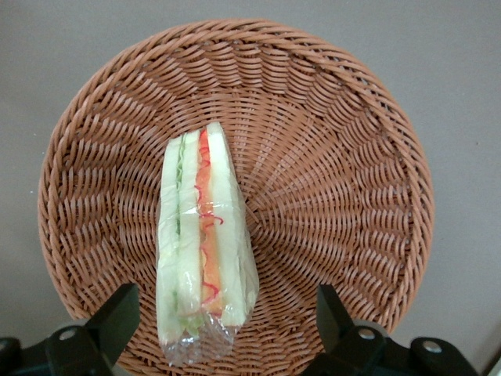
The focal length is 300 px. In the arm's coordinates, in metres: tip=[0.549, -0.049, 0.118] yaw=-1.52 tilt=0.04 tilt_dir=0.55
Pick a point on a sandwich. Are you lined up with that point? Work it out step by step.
Sandwich: at (203, 251)
Going straight down, the gripper lands at: (230, 289)
Error right in the picture ≈ -0.016 m
Error up in the picture ≈ 0.018 m
Picture right, in the arm's axes = (cos(yaw), sin(yaw)) = (cos(-1.52), sin(-1.52)) = (0.051, -0.999)
Picture up, in the arm's axes = (-sin(yaw), cos(yaw)) = (0.999, 0.051)
Move = error right * picture right + error up * picture up = -0.016 * (0.051, -0.999) + 0.018 * (0.999, 0.051) = (0.017, 0.017) m
Target = tip + move = (0.549, -0.049) + (0.017, 0.017) = (0.566, -0.032) m
Distance to move = sqrt(0.017^2 + 0.017^2) = 0.024 m
Lined up (within 0.02 m)? 0.024 >= 0.02, so no
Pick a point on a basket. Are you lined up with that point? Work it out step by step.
Basket: at (329, 157)
Going straight down, the gripper lands at: (230, 289)
Error right in the picture ≈ 0.075 m
Error up in the picture ≈ 0.068 m
Picture right, in the arm's axes = (cos(yaw), sin(yaw)) = (cos(-1.52), sin(-1.52)) = (0.051, -0.999)
Picture up, in the arm's axes = (-sin(yaw), cos(yaw)) = (0.999, 0.051)
Move = error right * picture right + error up * picture up = 0.075 * (0.051, -0.999) + 0.068 * (0.999, 0.051) = (0.072, -0.071) m
Target = tip + move = (0.549, -0.049) + (0.072, -0.071) = (0.621, -0.120) m
Distance to move = sqrt(0.072^2 + (-0.071)^2) = 0.101 m
Lined up (within 0.02 m)? 0.101 >= 0.02, so no
